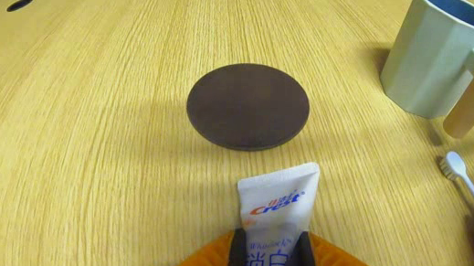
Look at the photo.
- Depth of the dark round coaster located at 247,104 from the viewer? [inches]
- 9.9in
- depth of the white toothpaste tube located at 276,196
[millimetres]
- 157mm
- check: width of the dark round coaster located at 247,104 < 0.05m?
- no
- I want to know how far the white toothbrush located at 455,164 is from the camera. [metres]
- 0.208m
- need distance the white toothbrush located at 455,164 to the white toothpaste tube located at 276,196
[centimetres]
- 16.1cm
